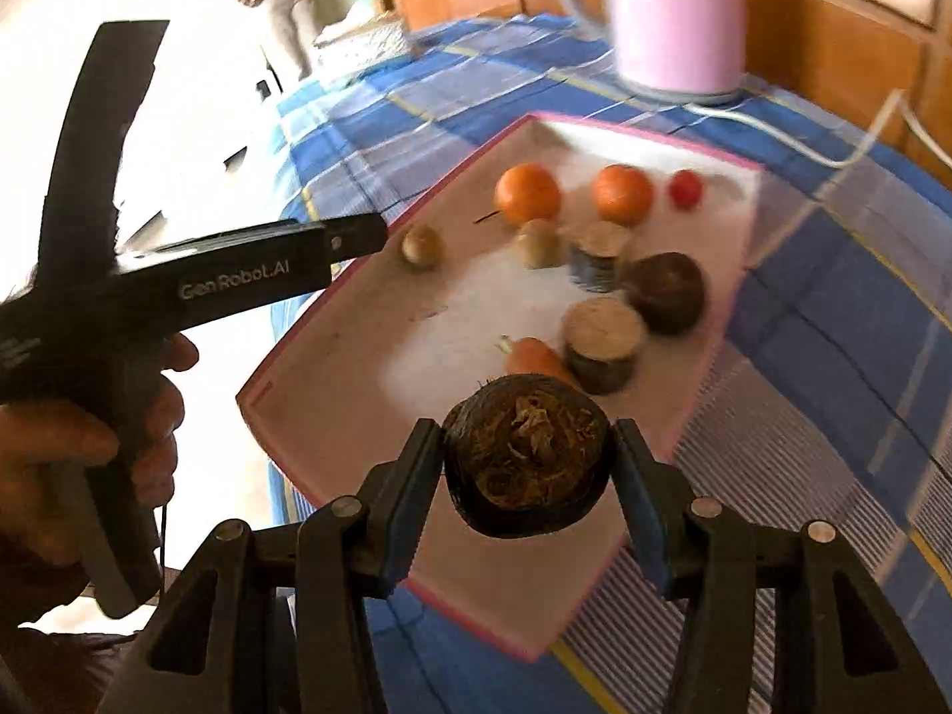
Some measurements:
To be in the horizontal centre of the wrist-camera image, the dark brown fruit at (665, 287) would need to be nudged to the left.
In the image, the blue checked cloth at (872, 395) is, relative to the dark brown fruit at (665, 287), on the right.
To sit at the horizontal centre of the frame, the small red fruit at (687, 188) should move left.
the on-screen vertical direction for getting the dark brown fruit at (665, 287) to the blue checked cloth at (872, 395) is down
The vertical direction in the picture that takes the dark brown fruit at (665, 287) to the dark round fruit at (527, 447) is down.
compared to the small red fruit at (687, 188), the dark round fruit at (527, 447) is more to the left in this shot.
Pushing the dark round fruit at (527, 447) to the dark brown fruit at (665, 287) moves it, in depth from the camera, farther
In distance from the camera, the dark round fruit at (527, 447) compared with the blue checked cloth at (872, 395) is closer.
